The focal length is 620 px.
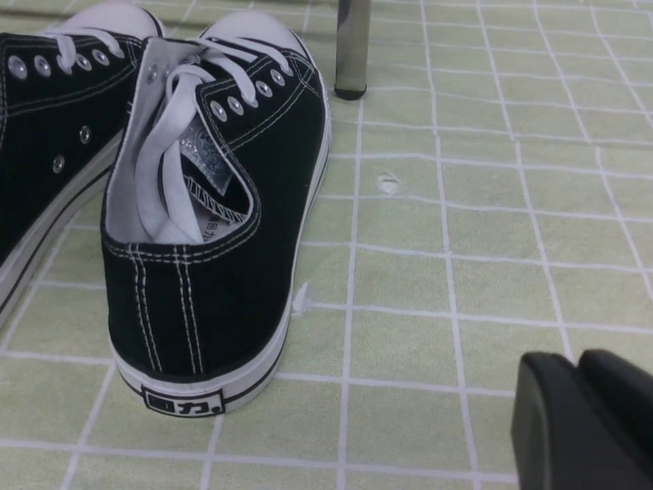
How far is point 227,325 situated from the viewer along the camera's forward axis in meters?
0.217

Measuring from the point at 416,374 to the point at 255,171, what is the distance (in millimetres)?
110

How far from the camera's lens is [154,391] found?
0.741ft

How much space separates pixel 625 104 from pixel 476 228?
18.8cm

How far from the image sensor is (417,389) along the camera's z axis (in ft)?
0.853

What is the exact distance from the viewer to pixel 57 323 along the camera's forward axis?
0.275 metres

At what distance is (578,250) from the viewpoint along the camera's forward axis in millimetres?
328

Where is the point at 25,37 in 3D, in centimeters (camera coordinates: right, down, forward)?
(-11.9, -8.2, 24.3)

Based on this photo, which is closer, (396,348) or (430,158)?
(396,348)

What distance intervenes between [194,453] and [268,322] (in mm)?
57

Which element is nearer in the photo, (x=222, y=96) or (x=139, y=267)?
(x=139, y=267)

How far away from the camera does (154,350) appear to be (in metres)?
0.212

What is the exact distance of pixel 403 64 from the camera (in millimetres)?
469

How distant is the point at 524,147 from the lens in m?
0.396

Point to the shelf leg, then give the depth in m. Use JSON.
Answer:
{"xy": [353, 47], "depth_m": 0.397}

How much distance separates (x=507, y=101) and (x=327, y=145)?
147mm

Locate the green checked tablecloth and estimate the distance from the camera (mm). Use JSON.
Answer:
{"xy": [486, 239], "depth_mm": 331}

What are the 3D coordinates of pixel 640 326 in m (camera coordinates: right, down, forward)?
(0.146, 0.038, 0.292)

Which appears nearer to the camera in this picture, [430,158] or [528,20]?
[430,158]
